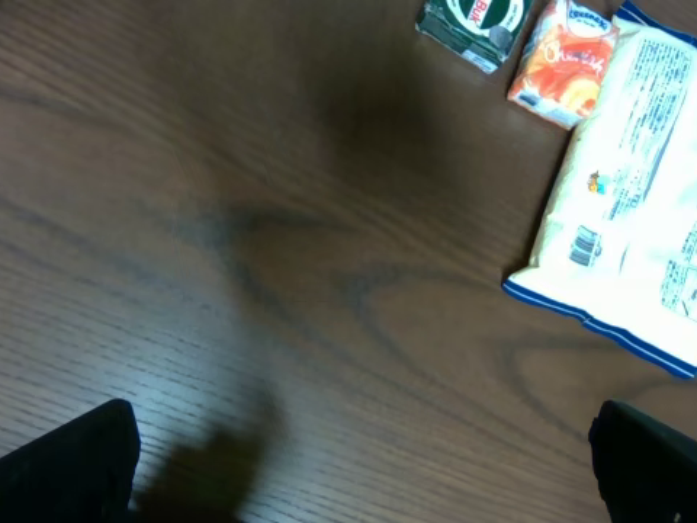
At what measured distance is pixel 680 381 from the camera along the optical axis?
0.341m

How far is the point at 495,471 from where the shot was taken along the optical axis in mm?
303

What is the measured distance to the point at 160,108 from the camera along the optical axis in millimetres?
269

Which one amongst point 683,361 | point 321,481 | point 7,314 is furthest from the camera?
point 683,361

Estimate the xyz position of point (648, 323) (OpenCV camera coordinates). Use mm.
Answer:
(190, 39, 291)

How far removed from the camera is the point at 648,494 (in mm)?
74

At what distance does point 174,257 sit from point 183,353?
0.176 feet

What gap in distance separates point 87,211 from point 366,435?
20.3cm

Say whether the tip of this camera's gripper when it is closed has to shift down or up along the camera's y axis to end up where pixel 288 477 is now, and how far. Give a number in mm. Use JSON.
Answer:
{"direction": "down", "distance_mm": 91}

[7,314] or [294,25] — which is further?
[294,25]

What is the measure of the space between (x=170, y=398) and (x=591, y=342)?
27.7 centimetres

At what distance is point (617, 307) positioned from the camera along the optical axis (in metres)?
0.290

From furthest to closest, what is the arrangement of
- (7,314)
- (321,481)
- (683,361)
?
(683,361)
(321,481)
(7,314)

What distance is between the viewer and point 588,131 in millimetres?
302

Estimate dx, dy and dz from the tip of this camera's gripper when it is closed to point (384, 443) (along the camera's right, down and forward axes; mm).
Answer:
(20, 77, 191)

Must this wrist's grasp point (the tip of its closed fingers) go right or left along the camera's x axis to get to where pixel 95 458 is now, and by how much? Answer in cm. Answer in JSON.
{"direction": "left", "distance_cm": 4.7}

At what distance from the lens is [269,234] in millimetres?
279

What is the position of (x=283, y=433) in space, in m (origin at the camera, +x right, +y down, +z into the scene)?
(-0.037, 0.100, 0.273)

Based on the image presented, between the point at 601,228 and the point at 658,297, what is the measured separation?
55 millimetres

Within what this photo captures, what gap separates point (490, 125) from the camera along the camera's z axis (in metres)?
0.317

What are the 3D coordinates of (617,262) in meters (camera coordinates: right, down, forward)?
(0.169, 0.000, 0.290)

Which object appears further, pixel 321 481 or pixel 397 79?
pixel 397 79

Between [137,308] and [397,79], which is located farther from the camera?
[397,79]

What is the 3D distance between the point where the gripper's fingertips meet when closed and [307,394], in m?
0.190

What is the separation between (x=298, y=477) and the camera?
0.274 m

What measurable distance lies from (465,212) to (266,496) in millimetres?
211

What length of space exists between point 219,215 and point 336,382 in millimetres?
119
